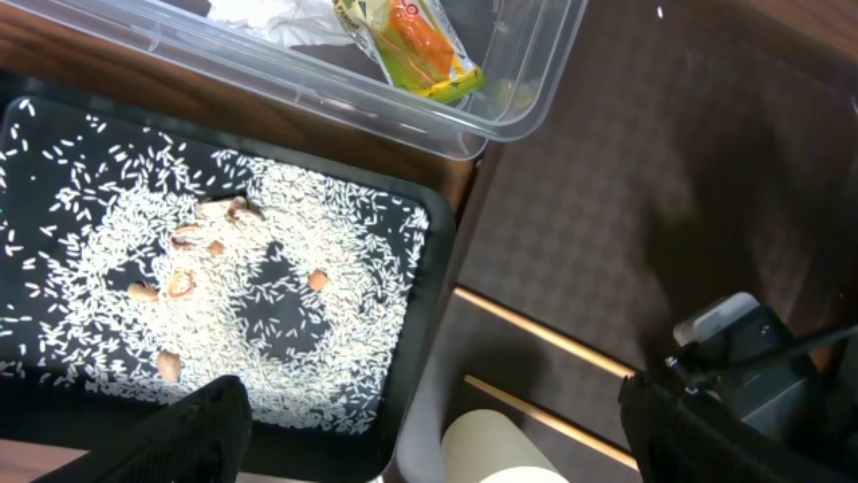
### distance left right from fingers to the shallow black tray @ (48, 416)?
225 mm left, roughly.

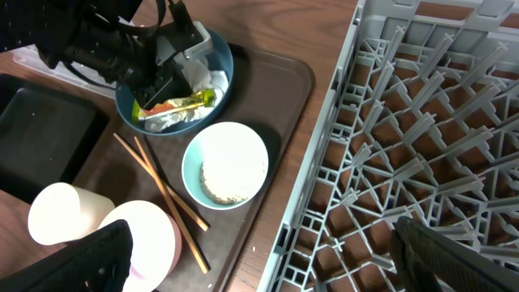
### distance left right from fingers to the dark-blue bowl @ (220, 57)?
62 mm left, roughly.

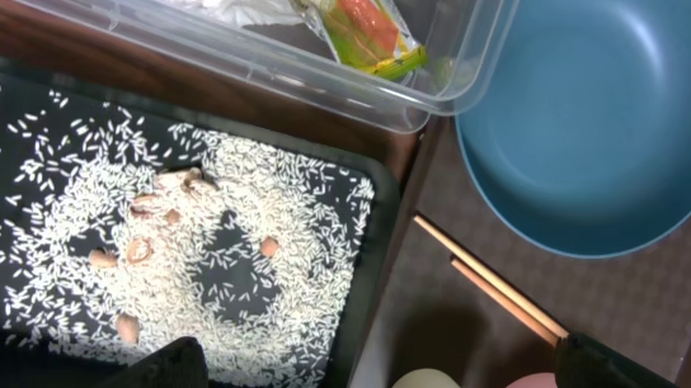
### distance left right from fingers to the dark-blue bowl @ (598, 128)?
168 mm right, roughly.

